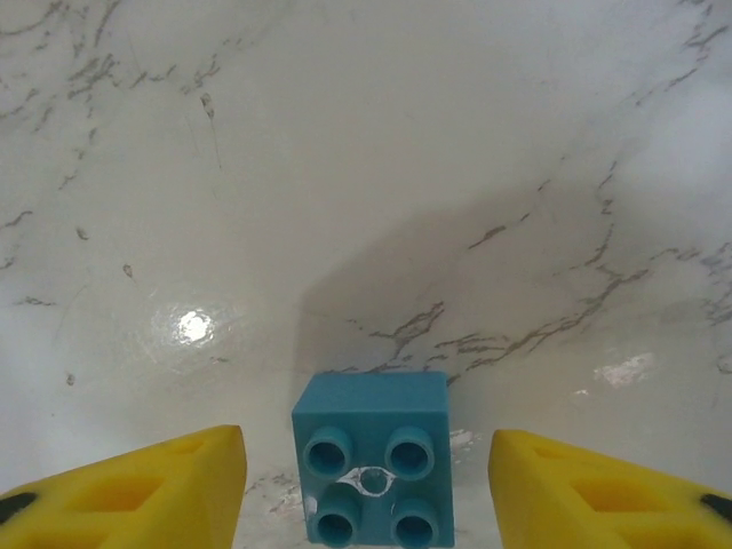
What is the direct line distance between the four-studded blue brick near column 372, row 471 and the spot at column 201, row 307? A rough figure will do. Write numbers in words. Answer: six centimetres
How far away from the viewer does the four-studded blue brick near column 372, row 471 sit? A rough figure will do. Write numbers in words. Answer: nine centimetres
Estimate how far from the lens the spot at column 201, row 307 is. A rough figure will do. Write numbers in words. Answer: eleven centimetres
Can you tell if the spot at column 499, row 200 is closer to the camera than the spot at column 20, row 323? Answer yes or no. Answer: yes
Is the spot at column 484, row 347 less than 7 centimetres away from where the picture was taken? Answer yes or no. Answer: no
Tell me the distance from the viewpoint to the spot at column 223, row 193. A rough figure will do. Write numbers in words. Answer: ten centimetres
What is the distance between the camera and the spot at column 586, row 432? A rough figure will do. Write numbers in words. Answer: ten centimetres
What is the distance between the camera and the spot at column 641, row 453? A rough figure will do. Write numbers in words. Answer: ten centimetres
